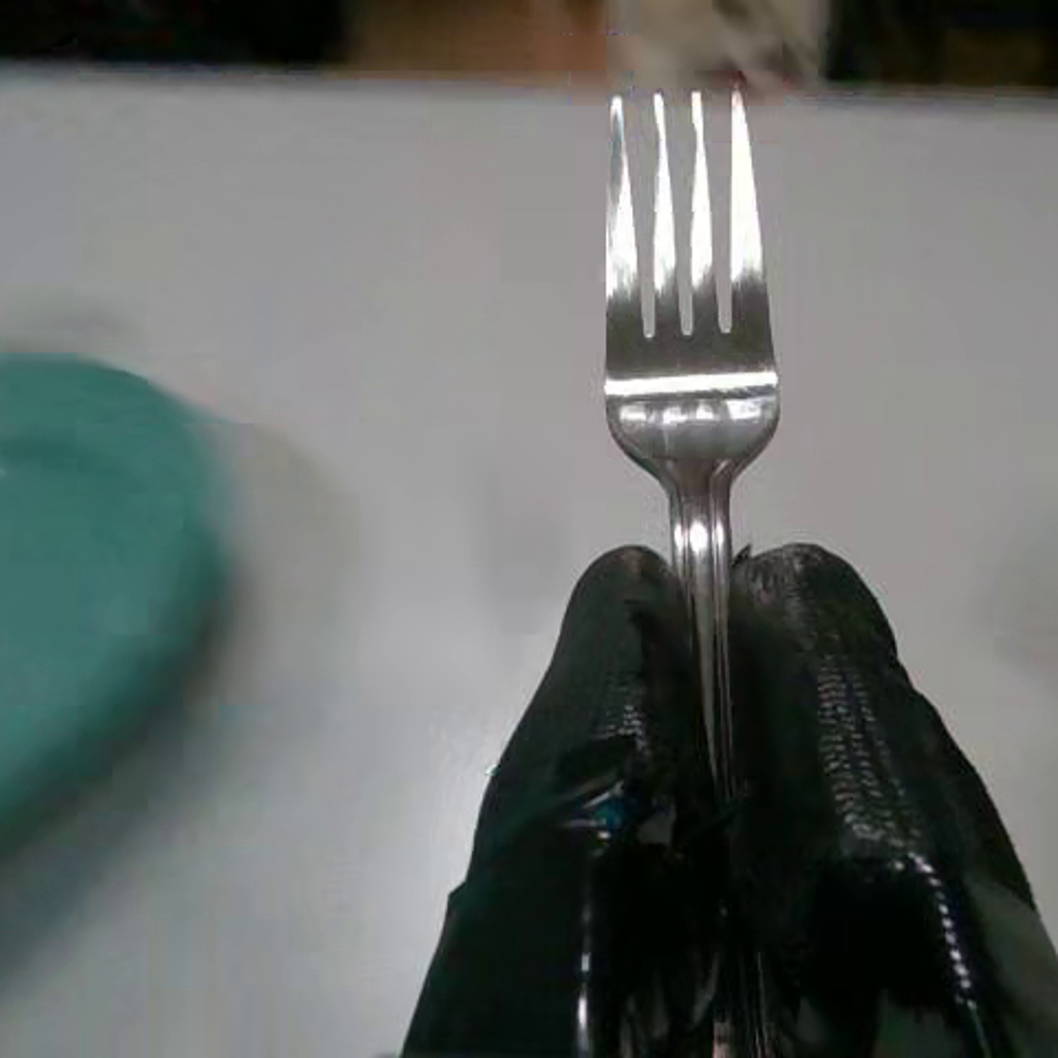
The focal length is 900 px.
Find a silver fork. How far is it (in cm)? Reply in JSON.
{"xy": [693, 391], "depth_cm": 11.7}
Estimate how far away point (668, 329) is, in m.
0.12
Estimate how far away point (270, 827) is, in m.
0.19
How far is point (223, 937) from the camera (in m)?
0.18
